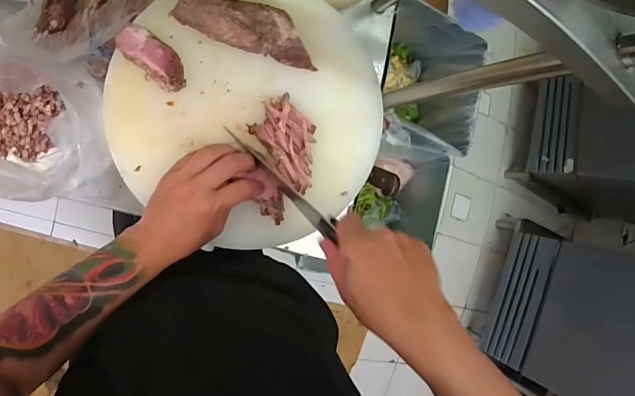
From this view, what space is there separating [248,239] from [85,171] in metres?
0.23

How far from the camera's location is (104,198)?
1.773 feet

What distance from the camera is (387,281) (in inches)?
13.50

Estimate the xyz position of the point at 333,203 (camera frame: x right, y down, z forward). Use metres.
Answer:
(0.021, 0.007, 0.553)

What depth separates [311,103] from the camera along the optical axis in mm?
535

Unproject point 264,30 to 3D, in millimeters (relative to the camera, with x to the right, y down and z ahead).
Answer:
(-56, -203, 477)

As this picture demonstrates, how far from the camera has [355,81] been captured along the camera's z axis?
55.2 cm

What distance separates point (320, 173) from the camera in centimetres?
54.1

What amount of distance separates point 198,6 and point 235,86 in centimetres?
11.3

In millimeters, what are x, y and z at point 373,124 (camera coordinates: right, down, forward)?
(78, -100, 564)

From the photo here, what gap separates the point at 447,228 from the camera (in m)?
1.75

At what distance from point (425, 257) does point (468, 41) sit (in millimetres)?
889

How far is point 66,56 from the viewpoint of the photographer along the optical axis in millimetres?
425

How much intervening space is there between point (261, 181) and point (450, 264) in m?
1.49

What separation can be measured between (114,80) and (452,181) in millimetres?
1499

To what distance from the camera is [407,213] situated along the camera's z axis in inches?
43.00

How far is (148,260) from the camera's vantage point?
0.43 metres

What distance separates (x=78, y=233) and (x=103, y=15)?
1.02 m
